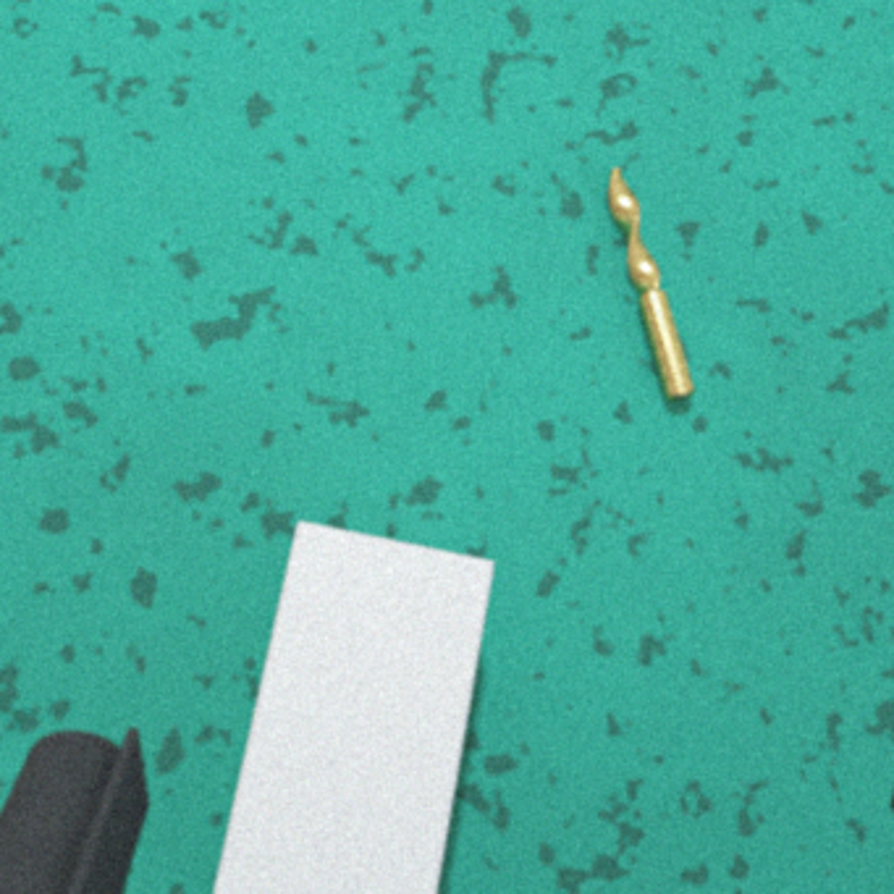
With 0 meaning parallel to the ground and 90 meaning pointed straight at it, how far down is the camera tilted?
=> 75 deg.
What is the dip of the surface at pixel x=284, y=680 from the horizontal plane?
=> 0 deg.
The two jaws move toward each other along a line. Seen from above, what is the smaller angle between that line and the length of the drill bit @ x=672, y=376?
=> 77 deg.
